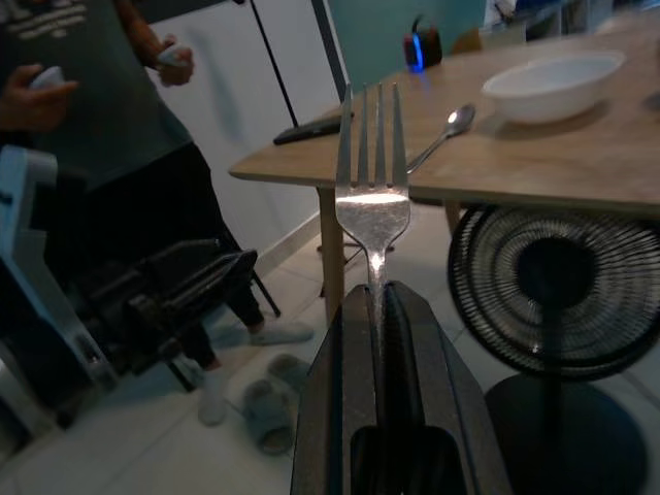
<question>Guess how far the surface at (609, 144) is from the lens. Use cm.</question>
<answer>40.3 cm</answer>
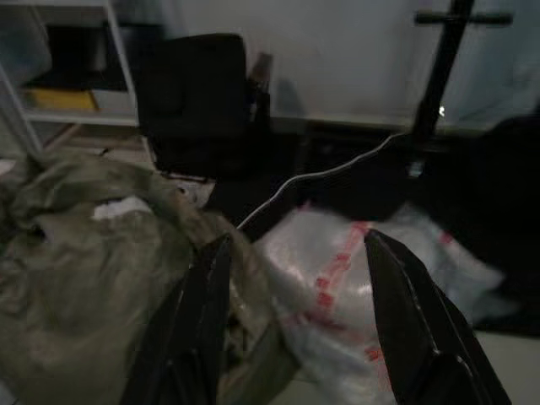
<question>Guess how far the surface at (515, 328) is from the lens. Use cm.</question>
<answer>87.8 cm</answer>
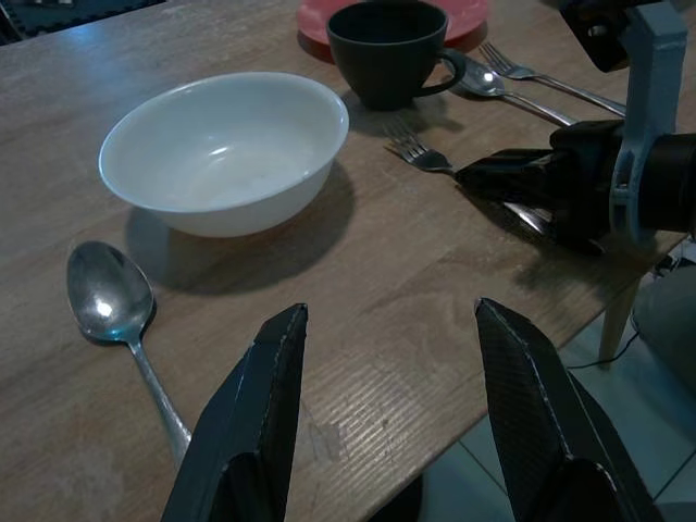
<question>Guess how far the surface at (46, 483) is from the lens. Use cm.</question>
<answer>19.4 cm</answer>
